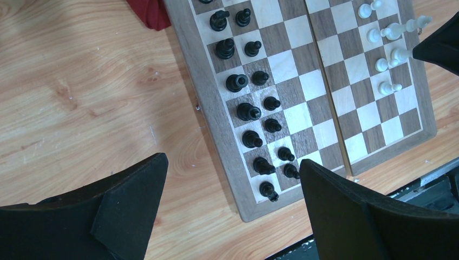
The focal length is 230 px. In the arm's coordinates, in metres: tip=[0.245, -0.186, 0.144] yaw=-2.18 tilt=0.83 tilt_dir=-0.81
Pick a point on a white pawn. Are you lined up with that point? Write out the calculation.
White pawn: pixel (386, 89)
Spot straight below the gripper: (213, 142)
Error right in the picture ≈ 0.211 m
Error up in the picture ≈ 0.065 m
Picture right, in the arm's axes = (cos(yaw), sin(yaw)) = (cos(-2.18), sin(-2.18)) = (-0.572, -0.820)
Picture up, in the arm's axes = (-sin(yaw), cos(yaw)) = (0.820, -0.572)
Move = error right * picture right + error up * picture up = 0.211 * (-0.572, -0.820) + 0.065 * (0.820, -0.572) = (-0.067, -0.210) m
Goal = tip + move = (0.245, -0.186) + (-0.067, -0.210) = (0.178, -0.396) m
Length of the move = sqrt((-0.067)^2 + (-0.210)^2) = 0.220 m
Lined up (within 0.02 m)? 0.220 >= 0.02, so no
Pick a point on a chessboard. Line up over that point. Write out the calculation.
Chessboard: pixel (300, 63)
Spot straight below the gripper: (213, 142)
Error right in the picture ≈ 0.098 m
Error up in the picture ≈ 0.089 m
Picture right, in the arm's axes = (cos(yaw), sin(yaw)) = (cos(-2.18), sin(-2.18)) = (-0.572, -0.820)
Picture up, in the arm's axes = (-sin(yaw), cos(yaw)) = (0.820, -0.572)
Move = error right * picture right + error up * picture up = 0.098 * (-0.572, -0.820) + 0.089 * (0.820, -0.572) = (0.017, -0.131) m
Goal = tip + move = (0.245, -0.186) + (0.017, -0.131) = (0.262, -0.317) m
Length of the move = sqrt(0.017^2 + (-0.131)^2) = 0.132 m
Lined up to begin with (within 0.02 m)? 0.132 >= 0.02, so no
